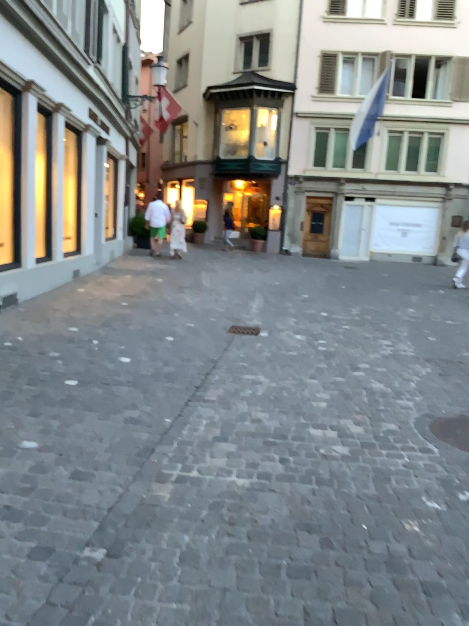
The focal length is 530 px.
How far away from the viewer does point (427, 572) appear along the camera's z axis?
1.96 meters

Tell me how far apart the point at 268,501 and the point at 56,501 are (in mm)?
950

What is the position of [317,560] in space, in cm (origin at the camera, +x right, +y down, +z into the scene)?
(32, 97, 200)

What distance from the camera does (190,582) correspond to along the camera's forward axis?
6.08 feet

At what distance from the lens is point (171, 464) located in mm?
2748

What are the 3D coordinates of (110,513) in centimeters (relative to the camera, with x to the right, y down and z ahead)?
(-53, 89, 227)

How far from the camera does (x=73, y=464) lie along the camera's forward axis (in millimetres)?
2654

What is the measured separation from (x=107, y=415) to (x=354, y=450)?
5.02ft

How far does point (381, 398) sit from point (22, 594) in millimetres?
2809

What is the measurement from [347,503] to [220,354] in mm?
2564

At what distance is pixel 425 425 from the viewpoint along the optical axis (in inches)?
135

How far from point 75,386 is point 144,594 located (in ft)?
7.38

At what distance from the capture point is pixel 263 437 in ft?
10.3

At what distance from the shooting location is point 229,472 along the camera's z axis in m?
2.69

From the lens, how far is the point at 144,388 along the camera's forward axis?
3.92 metres

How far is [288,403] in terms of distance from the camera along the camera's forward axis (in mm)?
3719

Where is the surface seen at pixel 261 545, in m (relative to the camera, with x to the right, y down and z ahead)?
(0.11, 0.94, 2.07)
